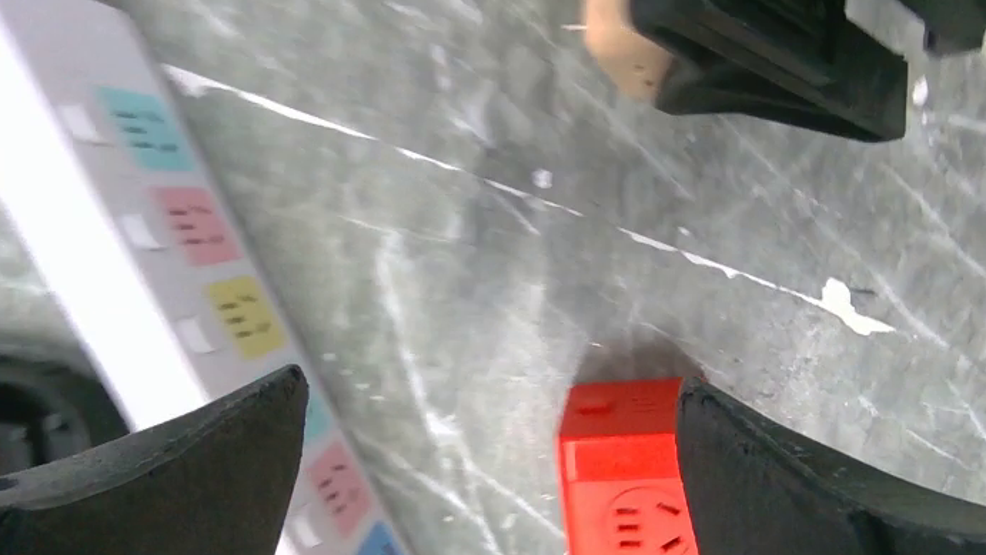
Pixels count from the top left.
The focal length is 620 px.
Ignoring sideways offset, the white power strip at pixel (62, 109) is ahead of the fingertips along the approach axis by 4in.
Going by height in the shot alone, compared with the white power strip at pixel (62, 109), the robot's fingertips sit lower.
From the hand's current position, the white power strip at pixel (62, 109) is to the left.
